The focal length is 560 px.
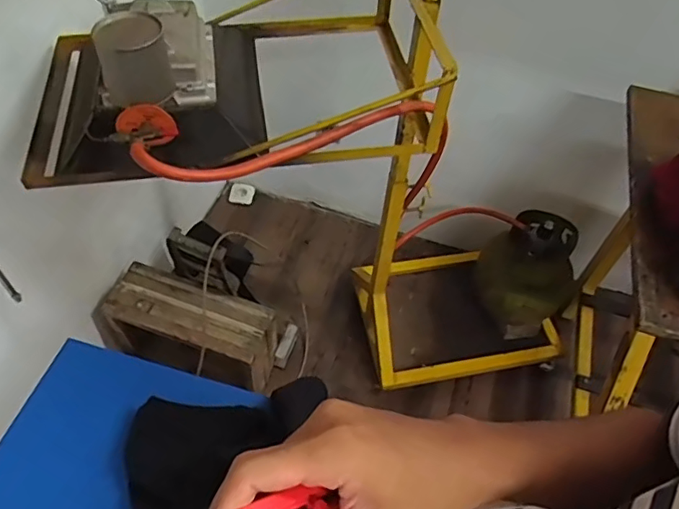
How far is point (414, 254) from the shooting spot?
73.95 inches

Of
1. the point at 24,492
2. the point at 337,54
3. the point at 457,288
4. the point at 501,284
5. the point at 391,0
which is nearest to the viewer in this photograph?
the point at 24,492

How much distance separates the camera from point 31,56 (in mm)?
1076

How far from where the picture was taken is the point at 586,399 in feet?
4.801

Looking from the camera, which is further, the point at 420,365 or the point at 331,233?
the point at 331,233

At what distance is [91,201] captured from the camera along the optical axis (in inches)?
53.93

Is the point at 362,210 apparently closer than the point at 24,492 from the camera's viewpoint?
No

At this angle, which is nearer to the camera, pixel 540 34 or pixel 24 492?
pixel 24 492

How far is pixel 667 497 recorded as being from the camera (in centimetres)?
27.9

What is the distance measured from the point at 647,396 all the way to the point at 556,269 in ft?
1.498

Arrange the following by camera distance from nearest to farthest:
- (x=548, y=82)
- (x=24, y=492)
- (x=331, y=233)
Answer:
1. (x=24, y=492)
2. (x=548, y=82)
3. (x=331, y=233)

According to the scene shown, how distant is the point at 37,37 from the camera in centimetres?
107.2

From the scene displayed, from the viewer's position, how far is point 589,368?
64.69 inches

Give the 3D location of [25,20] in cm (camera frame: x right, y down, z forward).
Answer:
(-58.5, -43.6, 104.6)

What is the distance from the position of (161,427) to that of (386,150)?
50.9 cm

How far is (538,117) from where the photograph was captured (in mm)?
1457

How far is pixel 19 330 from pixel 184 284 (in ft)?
1.240

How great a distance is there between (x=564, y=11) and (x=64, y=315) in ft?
4.088

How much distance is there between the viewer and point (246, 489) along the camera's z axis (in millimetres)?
250

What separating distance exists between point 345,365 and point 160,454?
1.015 meters

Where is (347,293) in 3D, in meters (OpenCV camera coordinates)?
(0.025, 0.116, 1.694)

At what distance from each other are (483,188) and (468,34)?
613mm

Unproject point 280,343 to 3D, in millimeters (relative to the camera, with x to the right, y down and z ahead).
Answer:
(-171, 259, 1634)
